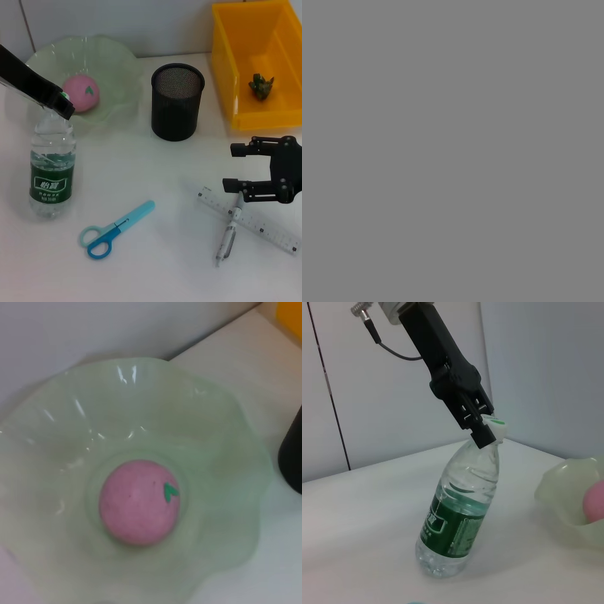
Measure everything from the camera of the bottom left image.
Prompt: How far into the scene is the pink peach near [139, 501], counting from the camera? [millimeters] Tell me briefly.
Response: Maybe 305 millimetres.

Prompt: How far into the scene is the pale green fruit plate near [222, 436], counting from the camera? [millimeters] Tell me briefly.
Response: Maybe 370 millimetres.

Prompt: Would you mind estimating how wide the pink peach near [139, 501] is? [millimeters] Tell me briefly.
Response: About 63 millimetres.

